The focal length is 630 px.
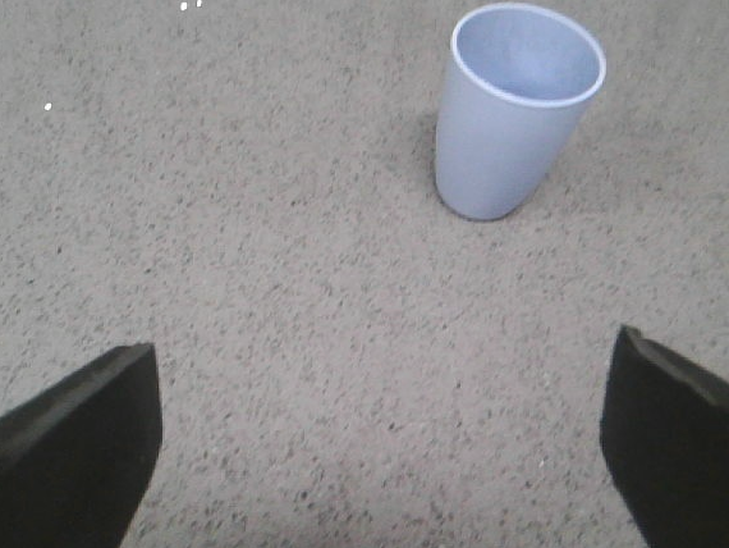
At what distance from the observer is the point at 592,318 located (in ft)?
1.147

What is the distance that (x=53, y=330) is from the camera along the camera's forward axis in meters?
0.314

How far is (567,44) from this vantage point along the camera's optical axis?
325 millimetres

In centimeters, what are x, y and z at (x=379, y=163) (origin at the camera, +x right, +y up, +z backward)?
(0.9, 7.1, -39.7)

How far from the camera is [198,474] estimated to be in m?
0.285

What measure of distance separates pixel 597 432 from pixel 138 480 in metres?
0.270

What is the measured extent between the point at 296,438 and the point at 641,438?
22.6 centimetres

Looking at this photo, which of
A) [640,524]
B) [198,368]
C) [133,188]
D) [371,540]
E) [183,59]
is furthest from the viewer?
[183,59]

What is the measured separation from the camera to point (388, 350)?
0.326 metres

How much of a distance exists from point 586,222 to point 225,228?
8.62 inches

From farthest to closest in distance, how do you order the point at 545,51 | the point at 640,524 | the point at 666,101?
the point at 666,101 > the point at 545,51 > the point at 640,524

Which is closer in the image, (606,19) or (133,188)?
(133,188)

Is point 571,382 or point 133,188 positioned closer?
point 571,382

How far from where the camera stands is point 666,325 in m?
0.351

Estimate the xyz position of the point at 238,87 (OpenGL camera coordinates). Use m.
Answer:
(-0.085, 0.126, -0.421)

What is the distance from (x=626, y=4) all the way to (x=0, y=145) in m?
0.488

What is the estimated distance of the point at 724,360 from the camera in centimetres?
34.3

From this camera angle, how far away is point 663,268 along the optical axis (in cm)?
37.3

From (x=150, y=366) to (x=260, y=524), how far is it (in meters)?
0.204

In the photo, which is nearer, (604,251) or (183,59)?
(604,251)

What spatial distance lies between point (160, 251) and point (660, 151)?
336 mm

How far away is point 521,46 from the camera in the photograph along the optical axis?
340 mm

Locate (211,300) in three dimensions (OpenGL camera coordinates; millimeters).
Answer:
(-80, -13, -332)
